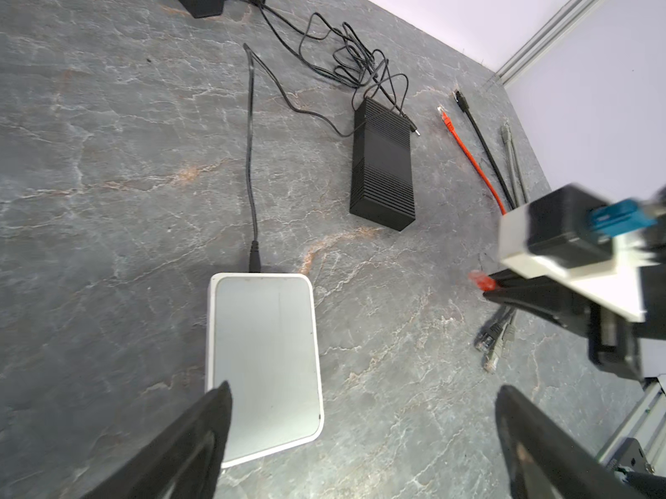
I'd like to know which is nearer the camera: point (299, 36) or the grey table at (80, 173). It's the grey table at (80, 173).
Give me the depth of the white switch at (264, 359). That's 18.8 cm.
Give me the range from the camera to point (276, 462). About 19.0 cm.
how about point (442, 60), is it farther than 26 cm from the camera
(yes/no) yes
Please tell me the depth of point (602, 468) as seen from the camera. That's 6.4 cm.
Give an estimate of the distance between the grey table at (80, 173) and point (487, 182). The distance is about 49.0 cm.
